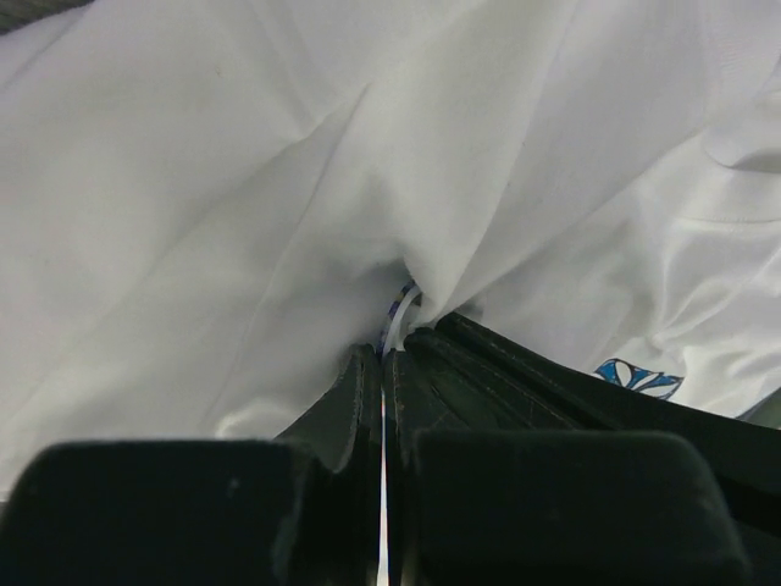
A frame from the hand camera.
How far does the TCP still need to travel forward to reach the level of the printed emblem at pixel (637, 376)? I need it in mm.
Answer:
56 millimeters.
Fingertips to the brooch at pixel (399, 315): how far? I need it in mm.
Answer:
14 millimeters.
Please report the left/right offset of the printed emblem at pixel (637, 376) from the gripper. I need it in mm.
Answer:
144 millimeters to the right.
